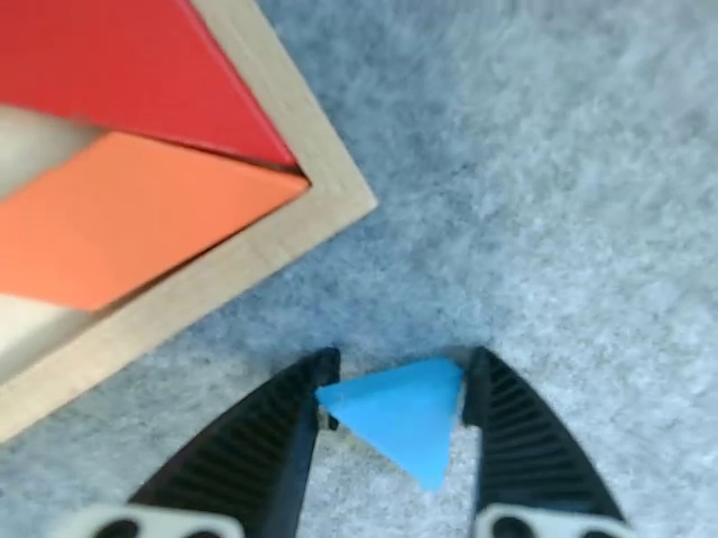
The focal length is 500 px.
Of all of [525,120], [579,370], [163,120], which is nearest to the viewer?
[163,120]

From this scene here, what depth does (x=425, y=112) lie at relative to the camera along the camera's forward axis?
10.3 cm

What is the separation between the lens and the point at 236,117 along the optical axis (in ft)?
0.29

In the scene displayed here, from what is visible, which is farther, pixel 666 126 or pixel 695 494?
pixel 695 494

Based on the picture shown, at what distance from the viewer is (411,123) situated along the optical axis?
10.4 cm

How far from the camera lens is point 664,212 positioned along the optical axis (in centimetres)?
11.6

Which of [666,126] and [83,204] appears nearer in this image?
[83,204]

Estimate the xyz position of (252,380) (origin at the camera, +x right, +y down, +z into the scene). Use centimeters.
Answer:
(-2.7, 2.5, 11.7)

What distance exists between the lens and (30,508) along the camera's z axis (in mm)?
120

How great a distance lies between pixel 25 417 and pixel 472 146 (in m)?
0.11

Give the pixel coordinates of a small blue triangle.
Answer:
(403, 414)

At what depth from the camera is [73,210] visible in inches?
3.51

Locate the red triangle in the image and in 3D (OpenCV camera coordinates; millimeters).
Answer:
(136, 67), at (-39, -33, 83)

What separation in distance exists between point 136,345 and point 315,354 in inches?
1.45

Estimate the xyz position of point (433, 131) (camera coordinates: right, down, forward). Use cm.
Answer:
(1.3, -2.9, 10.5)

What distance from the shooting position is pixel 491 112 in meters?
0.10

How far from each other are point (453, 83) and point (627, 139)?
41 mm

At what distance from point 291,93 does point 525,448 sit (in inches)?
2.96

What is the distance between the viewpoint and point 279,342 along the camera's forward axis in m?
0.12
